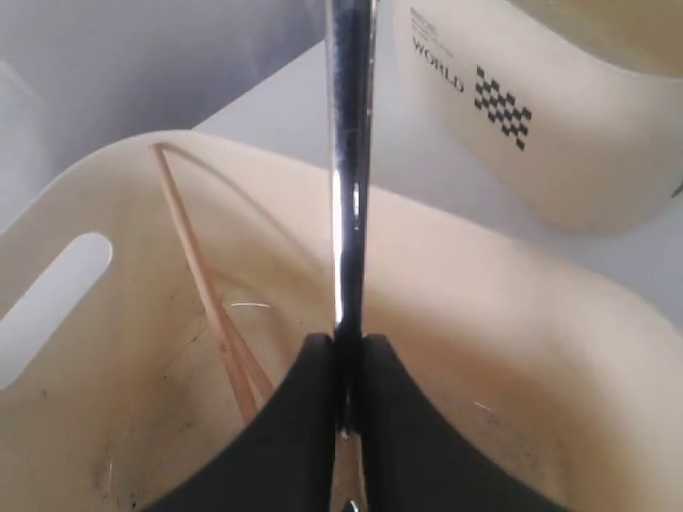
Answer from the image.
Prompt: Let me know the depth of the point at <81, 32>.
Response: 36.7 cm

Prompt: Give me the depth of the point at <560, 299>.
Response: 17.8 cm

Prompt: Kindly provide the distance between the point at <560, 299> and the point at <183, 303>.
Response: 20.8 cm

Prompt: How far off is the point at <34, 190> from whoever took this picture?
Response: 41.6 cm

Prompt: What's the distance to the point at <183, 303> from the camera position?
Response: 30.3 cm

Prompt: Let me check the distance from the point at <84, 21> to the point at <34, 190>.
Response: 13.9 cm

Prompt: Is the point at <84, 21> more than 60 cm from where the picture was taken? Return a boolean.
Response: false

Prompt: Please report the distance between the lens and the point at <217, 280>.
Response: 31.0 cm

